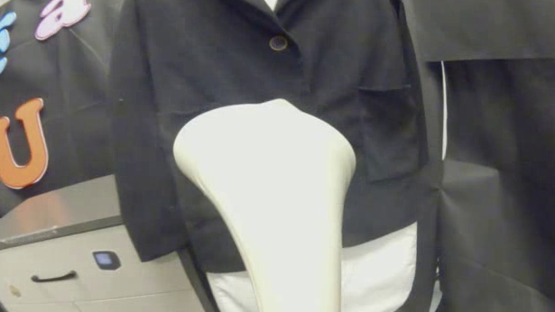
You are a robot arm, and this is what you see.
<question>Tell me how far into the scene the white garment at (377, 285) sits, measured from the camera. Use centimeters. Roughly is fine.</question>
<answer>40</answer>
<question>Determine whether point (270, 90) is located at a distance greater than 69 centimetres from the camera. Write 1 for yes and 0 for no.</question>
<answer>0</answer>
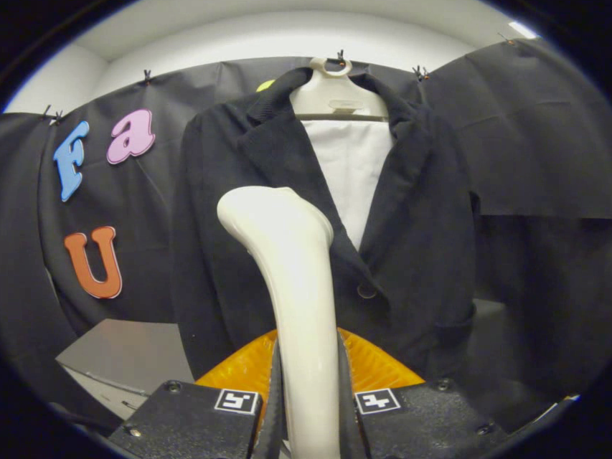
<question>Tell me how far into the scene the white shirt at (354, 171) sits, measured from the camera. Use centimeters. Roughly is fine.</question>
<answer>25</answer>
<question>Determine whether point (344, 254) is located at a distance greater than 50 centimetres from the camera. Write 1 for yes and 0 for no.</question>
<answer>0</answer>
